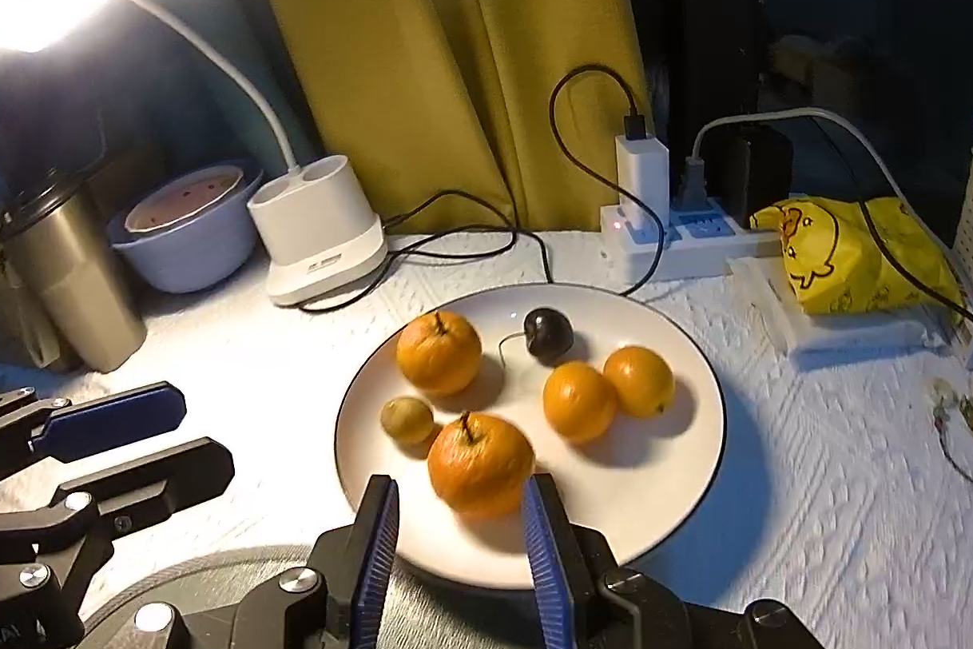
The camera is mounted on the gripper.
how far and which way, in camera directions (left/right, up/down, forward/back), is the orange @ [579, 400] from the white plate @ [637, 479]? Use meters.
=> left: 0.027 m, up: 0.035 m and forward: 0.004 m
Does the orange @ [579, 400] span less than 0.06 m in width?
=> yes
